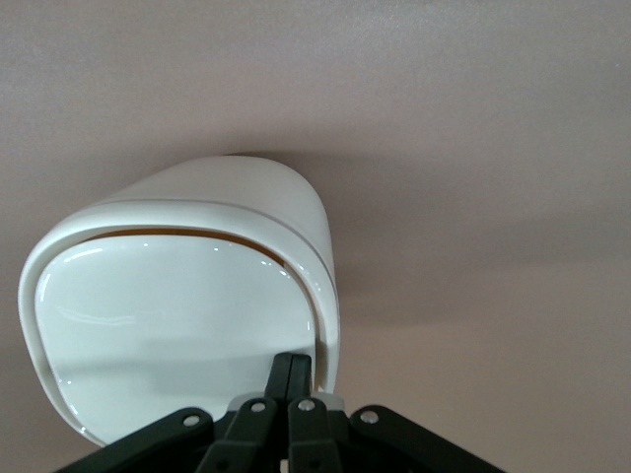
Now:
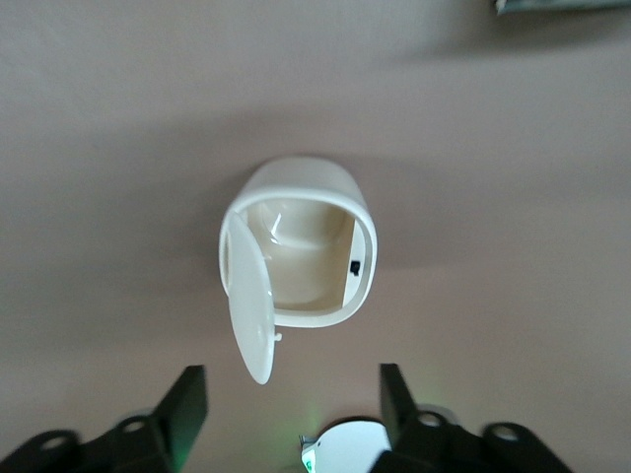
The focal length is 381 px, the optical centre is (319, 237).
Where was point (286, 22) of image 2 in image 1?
out of view
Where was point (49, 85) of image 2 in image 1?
out of view
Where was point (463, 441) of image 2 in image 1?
on the gripper
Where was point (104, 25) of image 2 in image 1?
out of view
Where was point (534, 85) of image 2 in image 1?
[616, 26]
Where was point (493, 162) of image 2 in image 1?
[541, 163]
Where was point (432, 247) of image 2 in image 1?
[444, 301]
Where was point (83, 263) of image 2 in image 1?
out of view
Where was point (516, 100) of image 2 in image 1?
[581, 55]
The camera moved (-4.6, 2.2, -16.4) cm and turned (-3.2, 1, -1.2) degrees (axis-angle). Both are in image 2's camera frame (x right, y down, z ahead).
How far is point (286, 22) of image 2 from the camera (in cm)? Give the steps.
In image 1: out of view, so can't triangulate
Depth by eye ≈ 35.8 cm
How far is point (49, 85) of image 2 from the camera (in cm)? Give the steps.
In image 1: out of view, so can't triangulate
Depth by eye ≈ 38.7 cm
